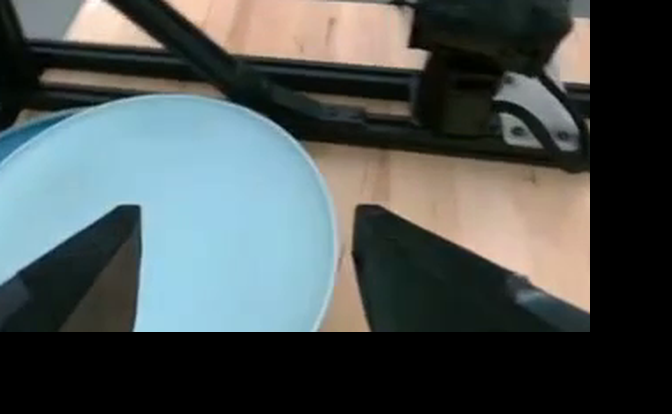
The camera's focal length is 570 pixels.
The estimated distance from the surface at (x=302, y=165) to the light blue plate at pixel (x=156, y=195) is 4.4 inches.
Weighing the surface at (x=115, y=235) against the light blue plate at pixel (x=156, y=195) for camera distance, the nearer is the surface at (x=115, y=235).
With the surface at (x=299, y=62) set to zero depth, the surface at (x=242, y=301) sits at -5.3 inches.
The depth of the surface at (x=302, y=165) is 15.4 inches.
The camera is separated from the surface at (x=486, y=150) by 18.2 inches.
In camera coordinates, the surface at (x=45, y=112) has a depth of 19.0 inches.
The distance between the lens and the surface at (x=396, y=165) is 18.2 inches.
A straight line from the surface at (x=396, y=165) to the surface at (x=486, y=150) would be 2.6 inches long.
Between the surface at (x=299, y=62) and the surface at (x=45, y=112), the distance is 9.1 inches.
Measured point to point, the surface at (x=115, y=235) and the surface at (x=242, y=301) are 11.3 inches apart.
